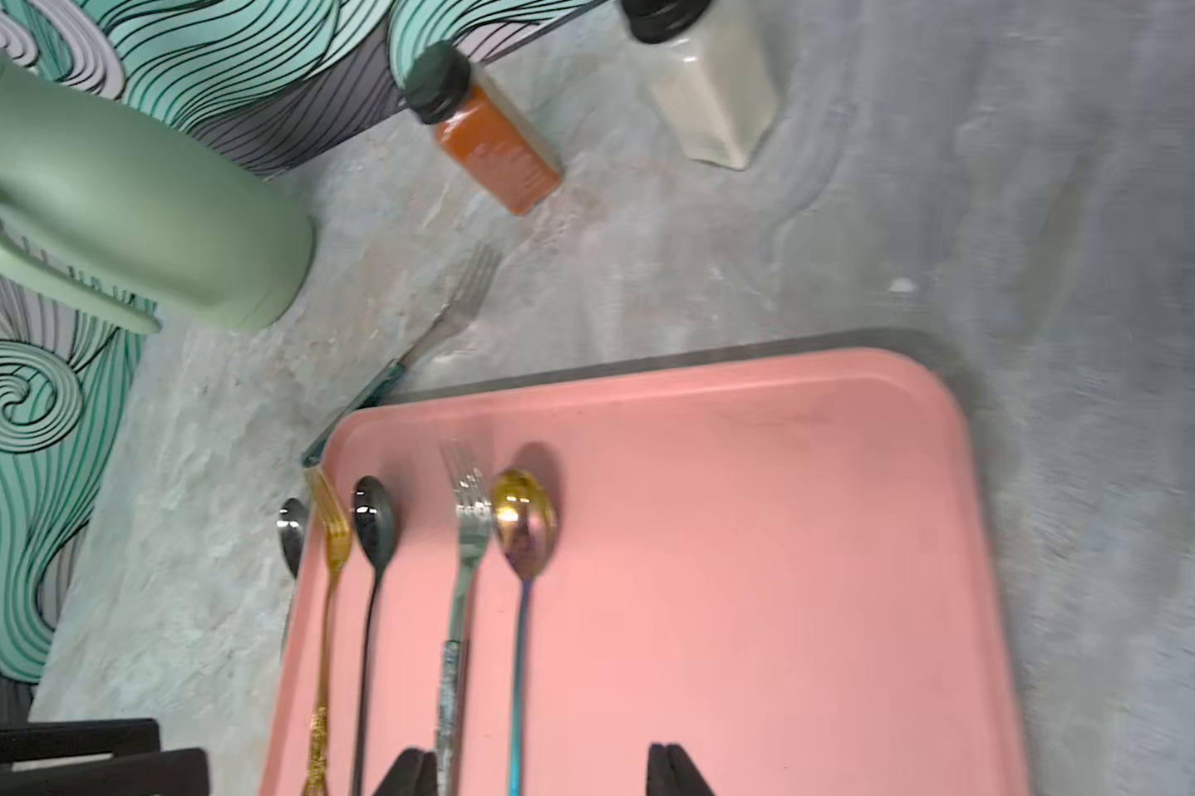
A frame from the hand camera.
What's the camera depth reading for the white jar at <703, 68>? Roughly is fine. Write numbers in words. -> two hundred fifty-two millimetres
the orange spice jar at <487, 135> how wide
Roughly is fine. Write numbers in words. -> forty-five millimetres
Compute the depth of the pink tray at <764, 612> in camera coordinates. Roughly is fine. Write numbers in words. -> two hundred thirty-one millimetres
